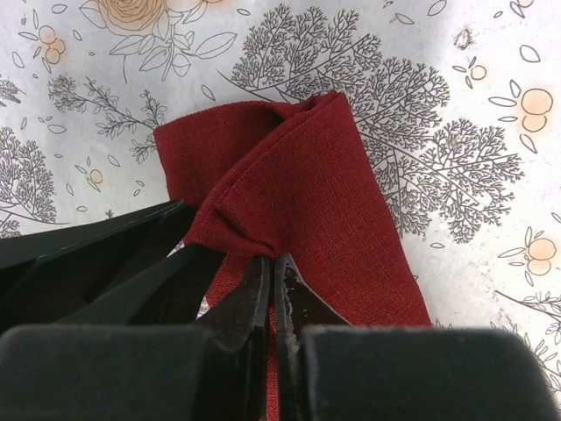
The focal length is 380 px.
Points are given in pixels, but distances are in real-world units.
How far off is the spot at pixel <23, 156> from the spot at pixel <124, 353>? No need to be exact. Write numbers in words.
twenty-two centimetres

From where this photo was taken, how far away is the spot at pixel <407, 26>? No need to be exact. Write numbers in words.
fifteen centimetres

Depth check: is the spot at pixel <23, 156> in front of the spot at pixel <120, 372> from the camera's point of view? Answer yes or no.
no

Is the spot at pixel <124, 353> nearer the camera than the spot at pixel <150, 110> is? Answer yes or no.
yes

